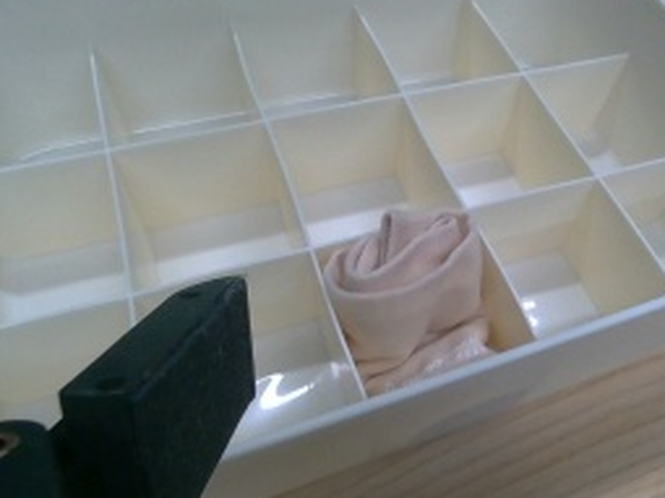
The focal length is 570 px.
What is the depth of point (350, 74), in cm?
28.8
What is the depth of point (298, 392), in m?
0.21
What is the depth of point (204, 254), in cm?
23.7
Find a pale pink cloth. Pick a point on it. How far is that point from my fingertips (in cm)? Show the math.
Where the fingertips would meet: pixel (463, 314), depth ≈ 11.4 cm
Pale pink cloth: pixel (400, 280), depth ≈ 17.4 cm
Ahead = object depth - fingertip depth = 17.4 - 11.4 = 6.0 cm
Right of the fingertips ≈ -1.4 cm
Down from the fingertips ≈ -0.6 cm
Distance = √(ahead² + right² + down²) = √(6.0² + (-1.4)² + (-0.6)²) = 6.2 cm
